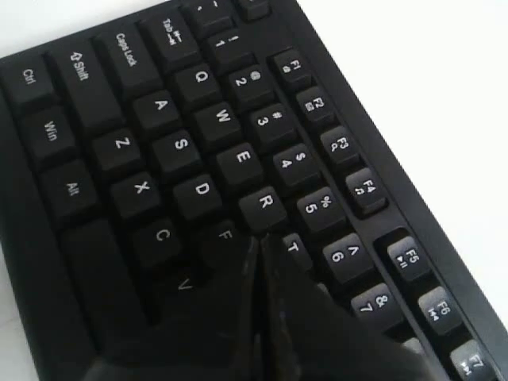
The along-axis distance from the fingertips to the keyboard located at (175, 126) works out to 44 millimetres.
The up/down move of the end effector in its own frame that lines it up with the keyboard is 39 millimetres up.
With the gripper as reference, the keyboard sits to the left.
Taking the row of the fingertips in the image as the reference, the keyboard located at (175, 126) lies above it.
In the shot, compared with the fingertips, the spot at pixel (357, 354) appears lower.
